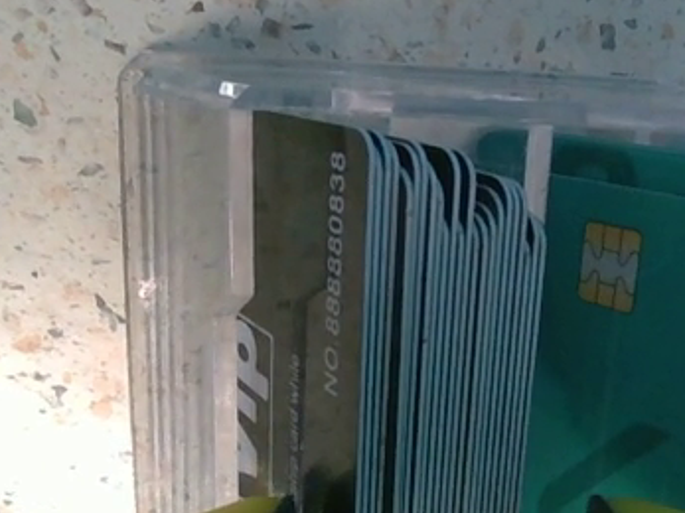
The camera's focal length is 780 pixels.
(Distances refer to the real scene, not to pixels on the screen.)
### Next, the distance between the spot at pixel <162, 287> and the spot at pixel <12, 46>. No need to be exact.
Straight line: 4 centimeters.

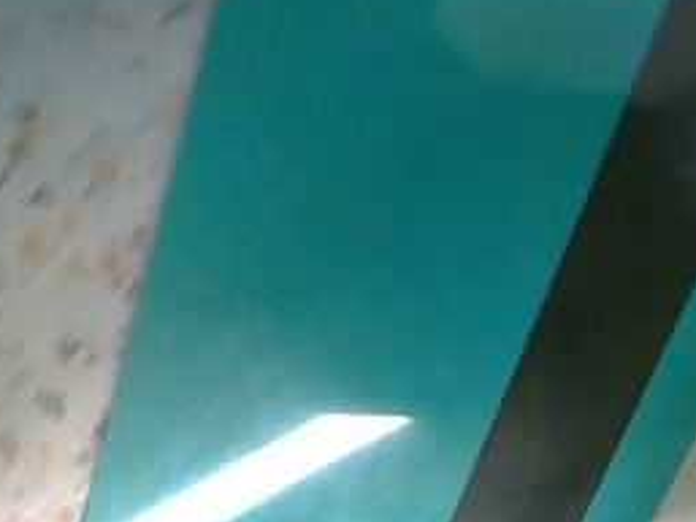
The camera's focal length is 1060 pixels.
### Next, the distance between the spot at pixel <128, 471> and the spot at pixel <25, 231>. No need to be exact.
Straight line: 3 centimeters.

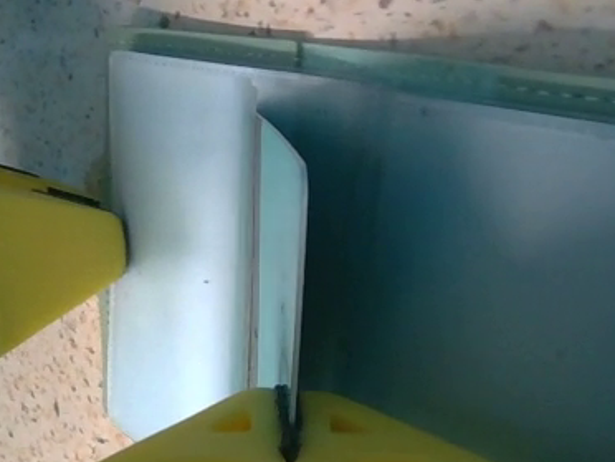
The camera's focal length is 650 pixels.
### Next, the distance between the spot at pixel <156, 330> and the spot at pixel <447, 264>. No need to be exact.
Straight line: 8 centimeters.

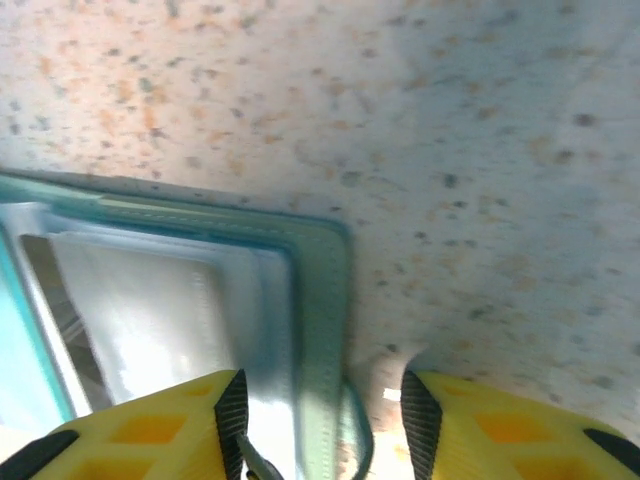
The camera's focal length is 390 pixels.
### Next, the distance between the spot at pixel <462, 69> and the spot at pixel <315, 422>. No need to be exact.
Straight line: 9 centimeters.

